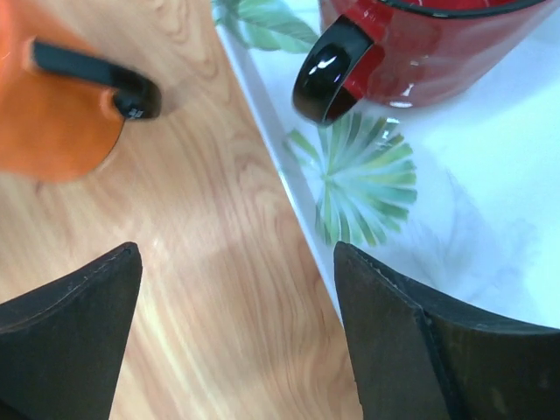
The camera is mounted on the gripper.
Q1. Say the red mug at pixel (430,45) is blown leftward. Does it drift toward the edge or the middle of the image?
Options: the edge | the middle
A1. the middle

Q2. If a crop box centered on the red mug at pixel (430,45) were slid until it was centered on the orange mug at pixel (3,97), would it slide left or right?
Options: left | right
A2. left

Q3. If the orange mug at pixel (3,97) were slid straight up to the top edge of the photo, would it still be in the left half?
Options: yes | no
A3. yes

